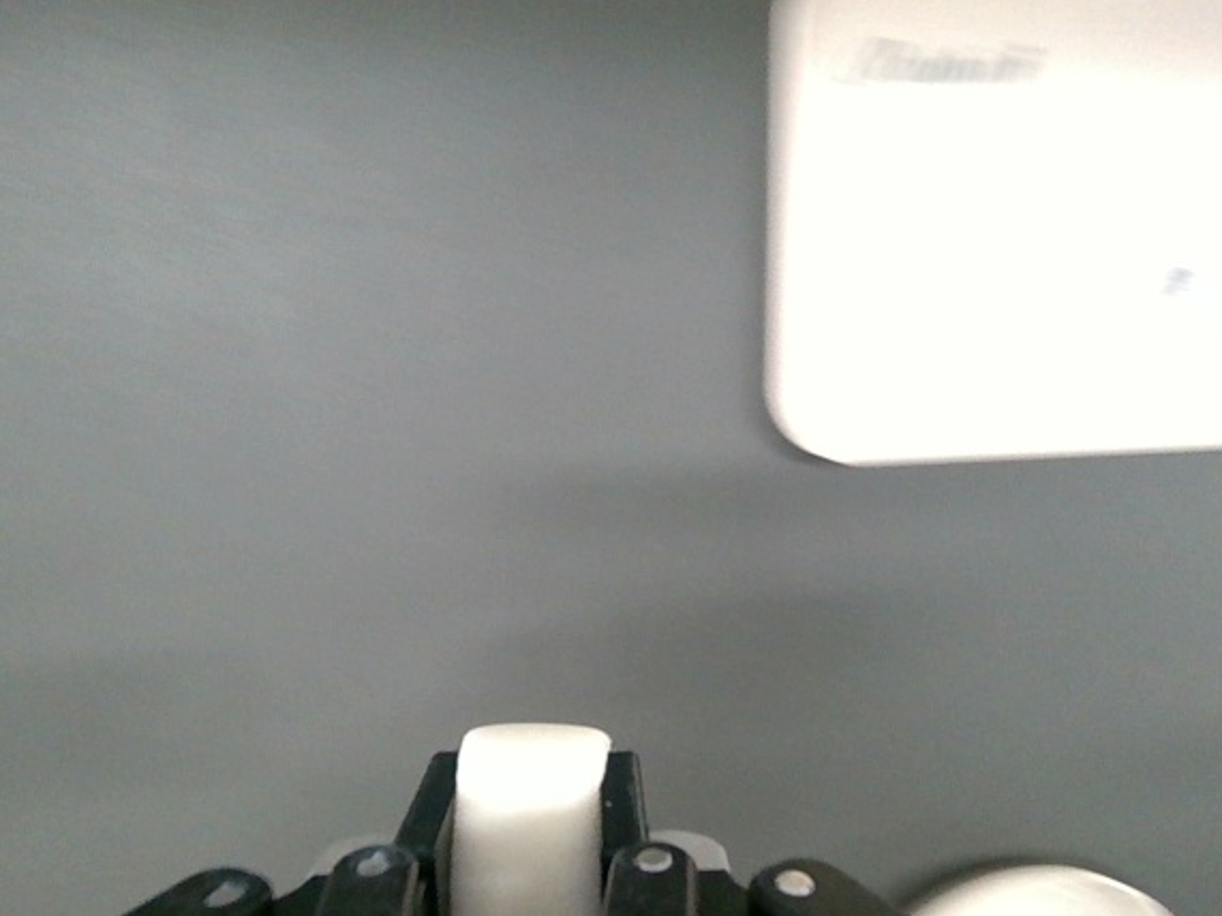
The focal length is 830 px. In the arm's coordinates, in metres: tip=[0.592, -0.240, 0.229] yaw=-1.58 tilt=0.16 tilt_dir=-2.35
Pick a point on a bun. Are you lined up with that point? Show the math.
Bun: at (533, 822)
Going straight down, the gripper lands at: (536, 836)
Error right in the image ≈ -0.001 m
Error up in the image ≈ 0.021 m
Image right, in the arm's axes = (cos(yaw), sin(yaw)) = (cos(-1.58), sin(-1.58)) = (-0.009, -1.000)
Image up, in the arm's axes = (-sin(yaw), cos(yaw)) = (1.000, -0.009)
Move = error right × image right + error up × image up = -0.001 × (-0.009, -1.000) + 0.021 × (1.000, -0.009) = (0.021, 0.001) m
New position = tip + move = (0.592, -0.240) + (0.021, 0.001) = (0.613, -0.239) m
Distance to move = √(0.021² + 0.001²) = 0.021 m
Lined up (within 0.02 m)? 0.021 ≥ 0.02, so no
